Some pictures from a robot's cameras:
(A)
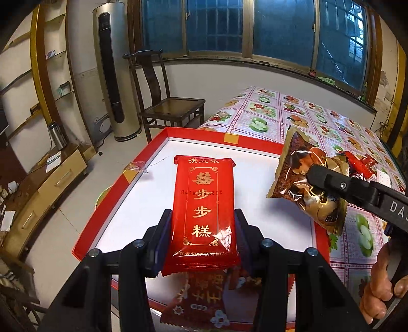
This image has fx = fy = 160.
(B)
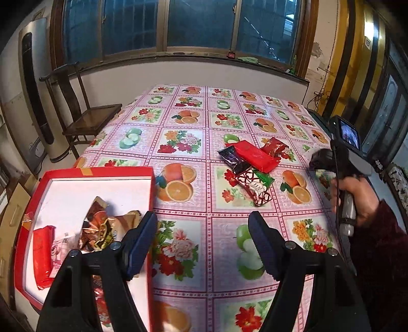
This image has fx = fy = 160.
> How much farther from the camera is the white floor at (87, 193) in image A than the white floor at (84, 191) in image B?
929 mm
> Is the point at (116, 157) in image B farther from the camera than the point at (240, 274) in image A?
yep
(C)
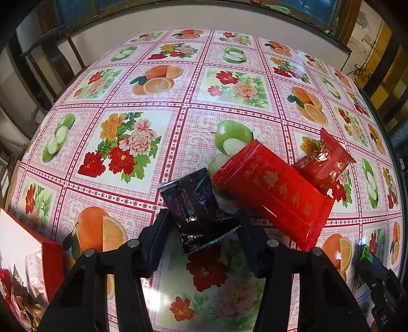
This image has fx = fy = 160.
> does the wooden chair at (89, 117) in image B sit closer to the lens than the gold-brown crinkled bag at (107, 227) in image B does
nope
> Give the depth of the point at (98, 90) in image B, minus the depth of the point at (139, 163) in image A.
970 mm
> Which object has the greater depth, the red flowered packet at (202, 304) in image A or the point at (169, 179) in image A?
the point at (169, 179) in image A
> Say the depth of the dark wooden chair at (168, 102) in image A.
1309 mm
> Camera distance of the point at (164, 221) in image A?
98 mm
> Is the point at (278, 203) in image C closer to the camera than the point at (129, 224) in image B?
yep
